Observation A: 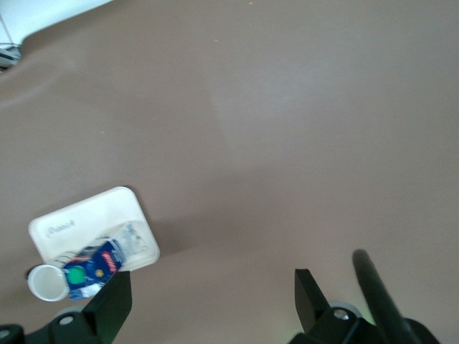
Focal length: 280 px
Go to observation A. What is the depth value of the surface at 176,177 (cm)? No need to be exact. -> 70 centimetres
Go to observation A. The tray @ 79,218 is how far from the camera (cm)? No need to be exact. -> 73 centimetres
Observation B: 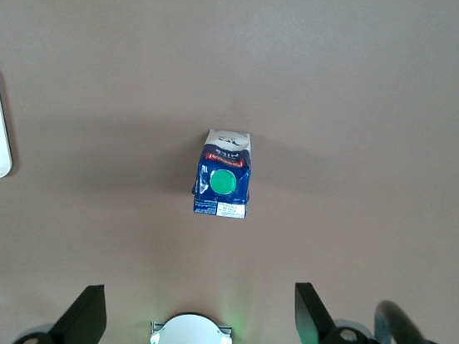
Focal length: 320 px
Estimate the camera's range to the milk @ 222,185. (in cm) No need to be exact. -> 42 centimetres
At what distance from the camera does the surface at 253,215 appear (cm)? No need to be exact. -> 65 centimetres
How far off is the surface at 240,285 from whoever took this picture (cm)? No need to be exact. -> 70 centimetres
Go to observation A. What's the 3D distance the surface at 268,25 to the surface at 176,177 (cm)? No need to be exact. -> 43 centimetres
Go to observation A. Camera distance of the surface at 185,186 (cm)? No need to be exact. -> 71 centimetres
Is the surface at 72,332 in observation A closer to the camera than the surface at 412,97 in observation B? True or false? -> true
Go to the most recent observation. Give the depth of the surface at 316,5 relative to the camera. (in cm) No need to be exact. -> 54 centimetres
